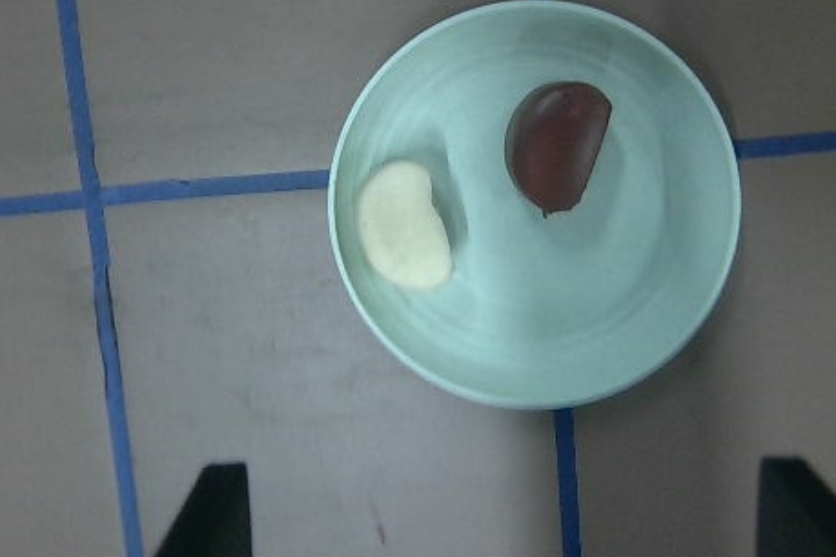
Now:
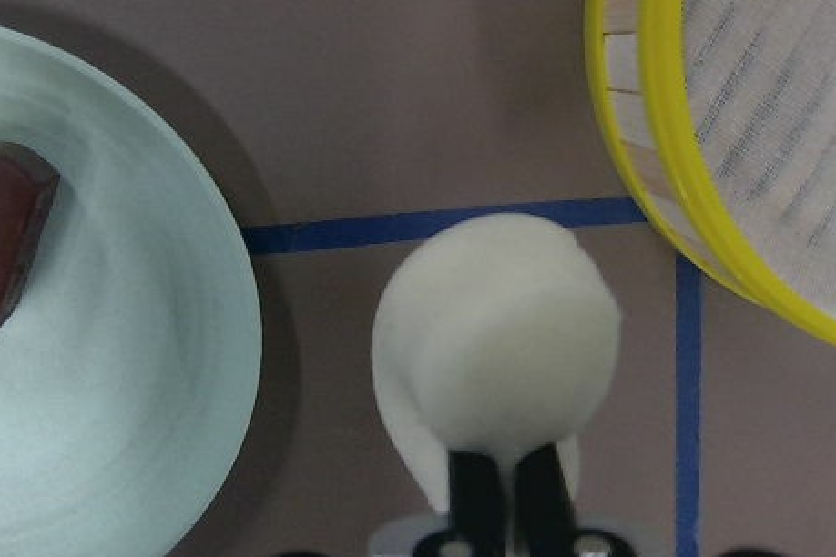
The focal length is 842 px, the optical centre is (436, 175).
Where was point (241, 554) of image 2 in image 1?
[699, 371]
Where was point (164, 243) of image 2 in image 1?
[662, 149]
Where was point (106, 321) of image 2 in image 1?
[620, 202]
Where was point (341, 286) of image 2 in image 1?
[775, 182]
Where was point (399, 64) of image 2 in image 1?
[820, 28]
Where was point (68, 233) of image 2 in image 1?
[600, 144]
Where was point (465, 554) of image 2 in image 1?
on the gripper
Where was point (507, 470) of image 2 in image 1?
on the gripper
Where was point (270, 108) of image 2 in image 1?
[731, 60]
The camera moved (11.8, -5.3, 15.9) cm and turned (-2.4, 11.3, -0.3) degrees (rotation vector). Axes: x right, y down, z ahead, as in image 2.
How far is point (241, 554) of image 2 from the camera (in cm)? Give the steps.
In image 1: (699, 371)
Lens distortion: small
Without the rotation = (699, 371) rotated by (2.4, -11.3, 0.3) degrees = (523, 328)
Disparity in x = 523 − 241 = 282 px
Pixels from centre = 523 − 436 = 87 px
Depth = (focal length × move right − pixels from centre × move ahead) ÷ disparity = (842 × 11.8 − 87 × 15.9) ÷ 282 = (9935.6 − 1383.3) ÷ 282 = 8552.3 ÷ 282 = 30.3 cm
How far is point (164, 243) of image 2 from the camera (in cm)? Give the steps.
In image 1: (662, 149)
Lens distortion: small
Without the rotation = (662, 149) rotated by (2.4, -11.3, 0.3) degrees = (491, 116)
Disparity in x = 491 − 164 = 327 px
Pixels from centre = 491 − 436 = 55 px
Depth = (focal length × move right − pixels from centre × move ahead) ÷ disparity = (842 × 11.8 − 55 × 15.9) ÷ 327 = (9935.6 − 874.5) ÷ 327 = 9061.1 ÷ 327 = 27.7 cm
